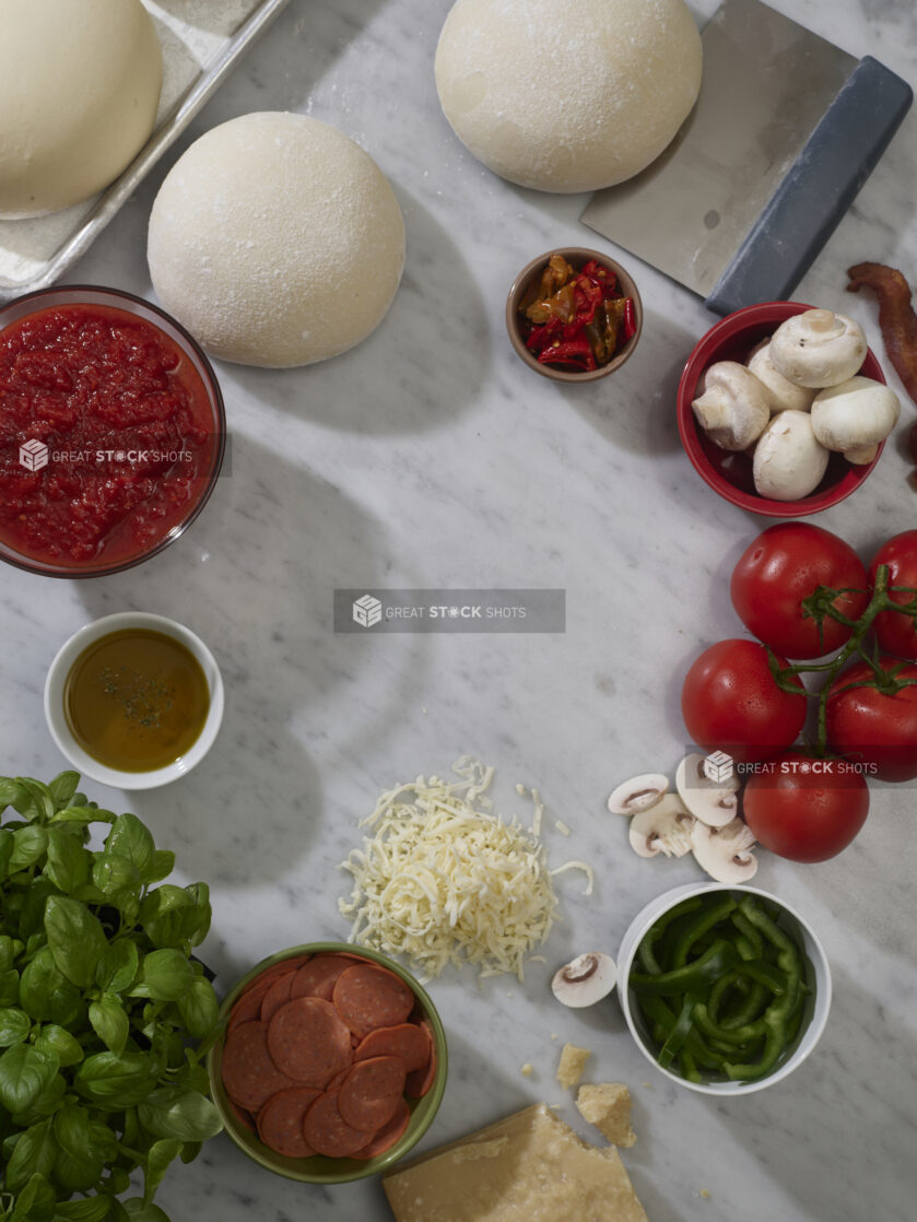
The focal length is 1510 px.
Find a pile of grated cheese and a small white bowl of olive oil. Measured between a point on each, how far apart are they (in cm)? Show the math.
Pile of grated cheese: pixel (453, 879), depth: about 77.9 cm
Small white bowl of olive oil: pixel (133, 701), depth: about 78.5 cm
Gap across the image: about 19.0 cm
Depth gap = 78.5 - 77.9 = 0.6 cm
Total distance = sqrt(gap across the image^2 + depth gap^2) = sqrt(19.0^2 + 0.6^2) = 19.0 cm
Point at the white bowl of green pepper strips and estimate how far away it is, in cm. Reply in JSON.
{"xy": [722, 986], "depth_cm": 78.3}
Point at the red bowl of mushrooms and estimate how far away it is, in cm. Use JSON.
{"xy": [783, 407], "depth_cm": 78.3}
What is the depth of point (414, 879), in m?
0.780
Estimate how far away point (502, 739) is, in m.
0.824
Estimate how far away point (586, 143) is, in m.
0.772
